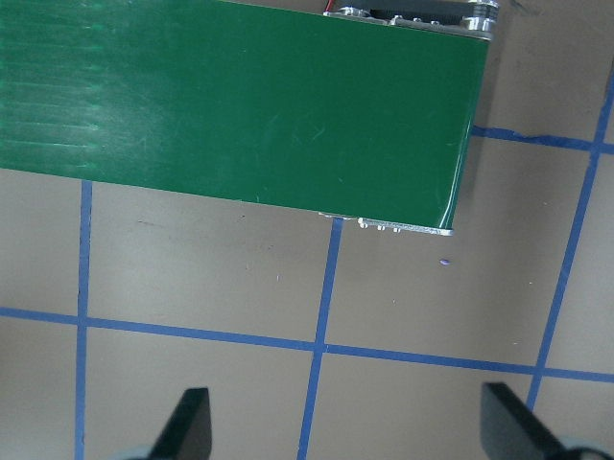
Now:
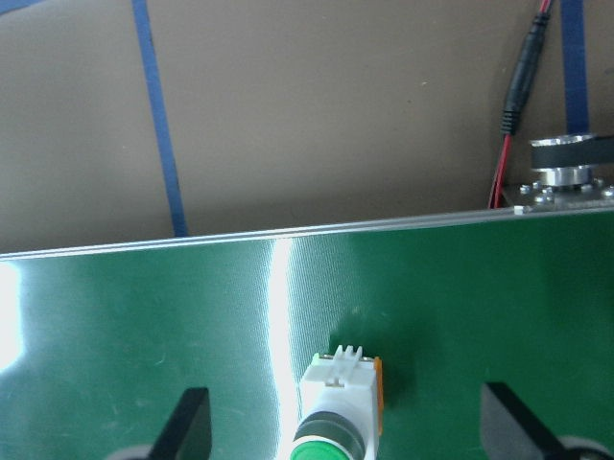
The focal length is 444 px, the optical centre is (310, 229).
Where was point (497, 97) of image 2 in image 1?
out of view
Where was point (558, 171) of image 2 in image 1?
[350, 10]
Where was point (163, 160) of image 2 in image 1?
out of view
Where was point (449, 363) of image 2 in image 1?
[270, 103]
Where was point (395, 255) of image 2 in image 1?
[254, 27]
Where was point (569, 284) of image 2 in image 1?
[341, 64]
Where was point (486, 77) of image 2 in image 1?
out of view
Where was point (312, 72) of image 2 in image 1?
out of view
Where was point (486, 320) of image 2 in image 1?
[296, 78]
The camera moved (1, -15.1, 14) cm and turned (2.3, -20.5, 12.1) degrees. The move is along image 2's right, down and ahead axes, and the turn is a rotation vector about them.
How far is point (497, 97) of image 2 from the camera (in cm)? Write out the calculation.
In image 1: out of view, so can't triangulate
Depth ~ 23.3 cm
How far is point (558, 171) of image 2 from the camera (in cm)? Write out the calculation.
In image 1: (350, 10)
Lens distortion: small
Without the rotation = (350, 10) rotated by (-2.3, 20.5, -12.1) degrees = (468, -6)
Parallax in y = -6 - 171 = -177 px
Pixels from centre = -6 - 229 = -235 px
Depth = (focal length * move down - pixels from centre * move ahead) / parallax = (444 * (-15.1) - (-235) * 14) / (-177) = (-6704.4 - (-3290)) / (-177) = -3414.4 / (-177) = 19.3 cm
